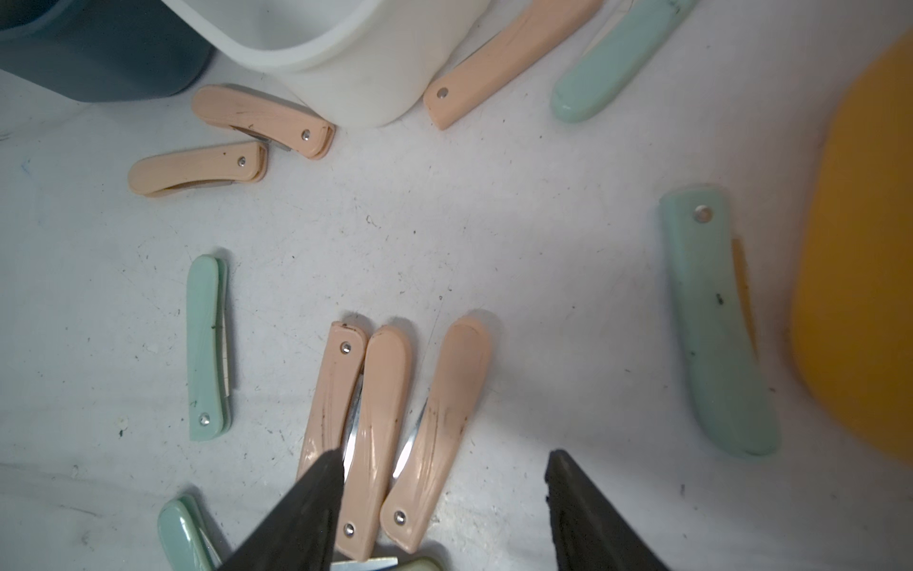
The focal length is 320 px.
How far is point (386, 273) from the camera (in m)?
0.165
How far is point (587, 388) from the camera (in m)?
0.136
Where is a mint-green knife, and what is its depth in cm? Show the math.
Position in the image: (642, 22)
Opposite edges: (598, 34), (639, 69)
Size in the image = √((639 - 598)² + (69 - 34)²) = 54 px
Real size ≈ 2.4 cm
Distance = focal length · real size / size in the image = 320 · 2.4 / 54 = 14.2 cm
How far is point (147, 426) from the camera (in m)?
0.193
